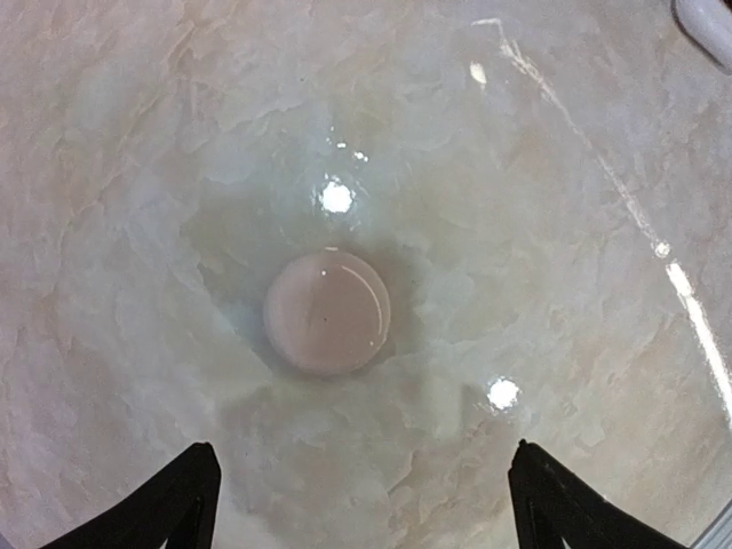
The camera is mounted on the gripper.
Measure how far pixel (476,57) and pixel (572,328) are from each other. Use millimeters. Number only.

134

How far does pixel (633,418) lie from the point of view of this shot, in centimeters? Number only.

17.0

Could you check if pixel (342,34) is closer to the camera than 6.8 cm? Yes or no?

No.

